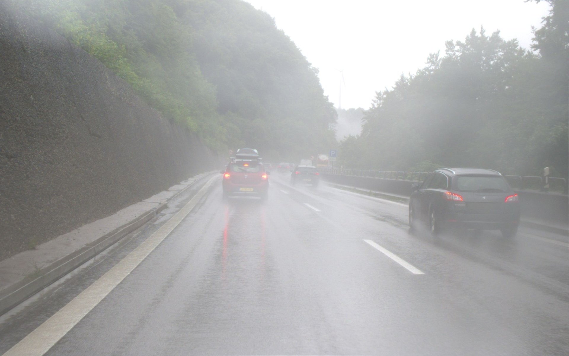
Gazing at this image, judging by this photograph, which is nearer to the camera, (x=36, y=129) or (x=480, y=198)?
(x=36, y=129)

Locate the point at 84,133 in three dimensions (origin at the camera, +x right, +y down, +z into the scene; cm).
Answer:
(-428, -88, 2195)

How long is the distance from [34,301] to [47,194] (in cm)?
584

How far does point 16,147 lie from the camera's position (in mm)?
14970

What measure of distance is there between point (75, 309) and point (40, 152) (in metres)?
7.23

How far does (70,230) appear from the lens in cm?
1720

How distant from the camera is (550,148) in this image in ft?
154

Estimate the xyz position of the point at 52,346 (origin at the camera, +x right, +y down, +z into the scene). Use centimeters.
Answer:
(-186, 138, 824)

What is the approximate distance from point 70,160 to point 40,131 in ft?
6.01

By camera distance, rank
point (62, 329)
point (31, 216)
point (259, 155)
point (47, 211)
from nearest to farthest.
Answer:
point (62, 329) < point (31, 216) < point (47, 211) < point (259, 155)

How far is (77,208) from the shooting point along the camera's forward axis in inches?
727

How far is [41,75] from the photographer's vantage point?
61.0 ft

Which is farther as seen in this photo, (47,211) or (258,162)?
(258,162)

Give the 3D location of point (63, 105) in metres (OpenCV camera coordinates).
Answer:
(-4.30, -1.35, 19.96)

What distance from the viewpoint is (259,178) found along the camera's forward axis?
121 feet

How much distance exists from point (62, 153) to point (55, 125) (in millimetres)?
533

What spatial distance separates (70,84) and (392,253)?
28.3 ft

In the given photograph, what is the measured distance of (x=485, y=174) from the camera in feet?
65.6

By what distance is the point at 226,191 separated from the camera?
3677 cm

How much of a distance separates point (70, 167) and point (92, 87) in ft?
21.2

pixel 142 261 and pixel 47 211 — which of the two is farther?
pixel 47 211

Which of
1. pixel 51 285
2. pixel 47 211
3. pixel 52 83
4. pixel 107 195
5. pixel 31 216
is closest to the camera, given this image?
pixel 51 285

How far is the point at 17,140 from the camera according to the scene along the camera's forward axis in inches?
600
